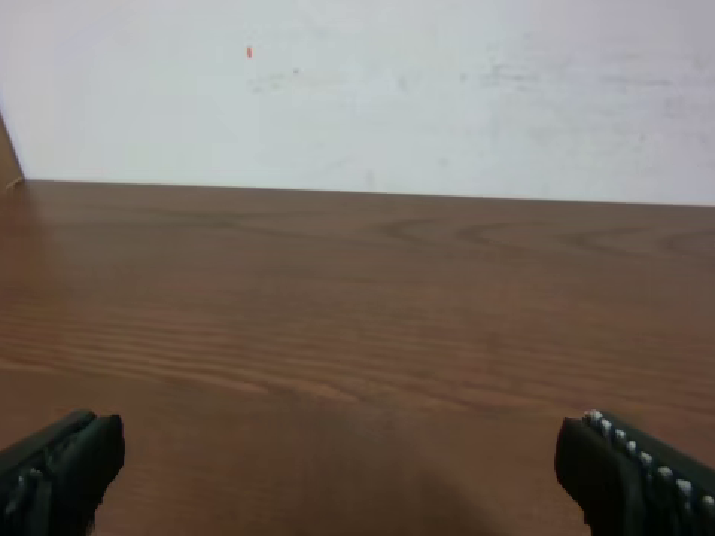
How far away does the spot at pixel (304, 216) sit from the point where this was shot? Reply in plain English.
In camera coordinates, the spot at pixel (304, 216) has a depth of 56.4 cm.
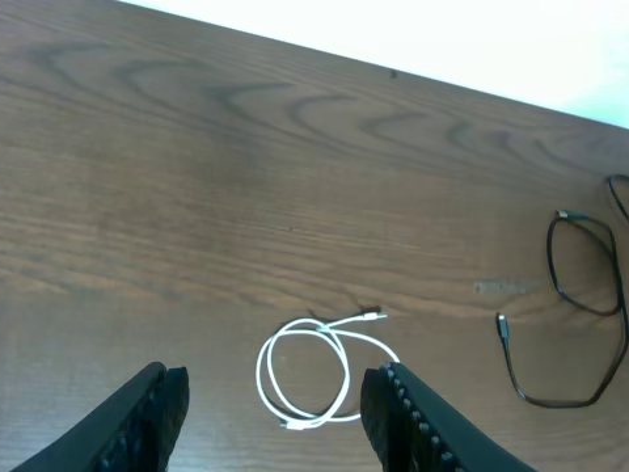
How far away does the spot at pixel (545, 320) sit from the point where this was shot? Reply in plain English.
In camera coordinates, the spot at pixel (545, 320) has a depth of 60.1 cm.
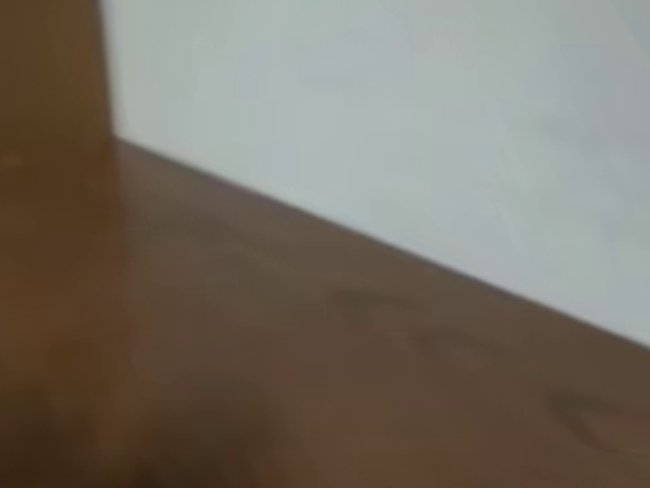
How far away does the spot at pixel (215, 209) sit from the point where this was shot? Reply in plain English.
In camera coordinates, the spot at pixel (215, 209) has a depth of 93.3 cm.
